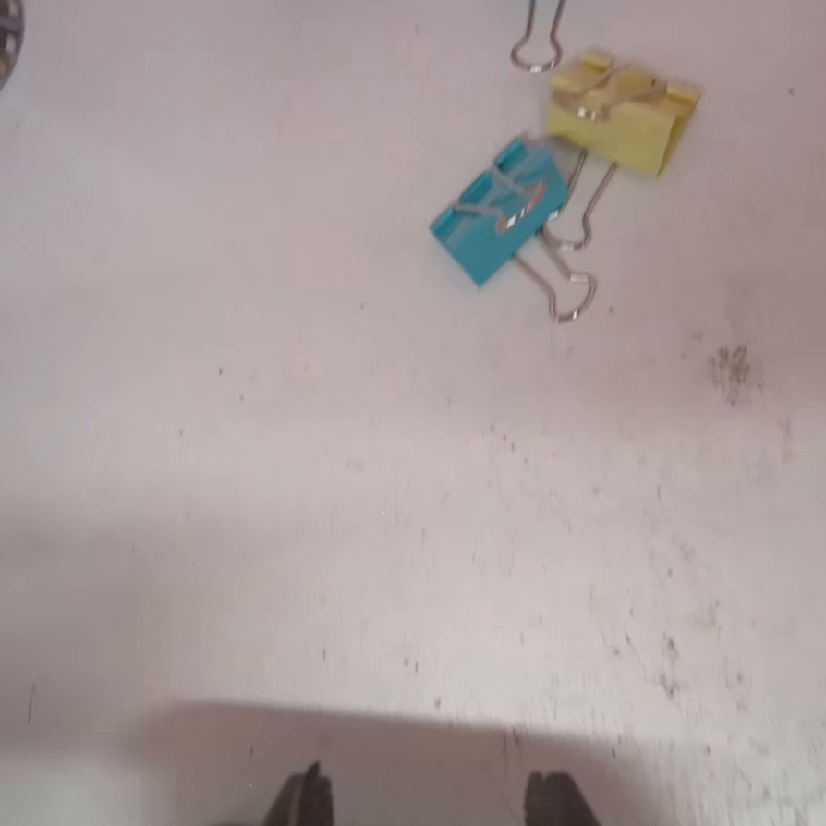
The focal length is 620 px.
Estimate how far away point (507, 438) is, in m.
0.26
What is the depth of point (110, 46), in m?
0.33
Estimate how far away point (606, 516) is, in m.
0.24
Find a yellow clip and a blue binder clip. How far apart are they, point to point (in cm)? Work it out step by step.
Yellow clip: pixel (621, 113), depth ≈ 23.1 cm
Blue binder clip: pixel (510, 200), depth ≈ 25.1 cm
Gap in the image plane ≈ 4.6 cm
Depth gap = 25.1 - 23.1 = 2.0 cm
Distance = sqrt(gap in the image plane^2 + depth gap^2) = sqrt(4.6^2 + 2.0^2) = 5.0 cm
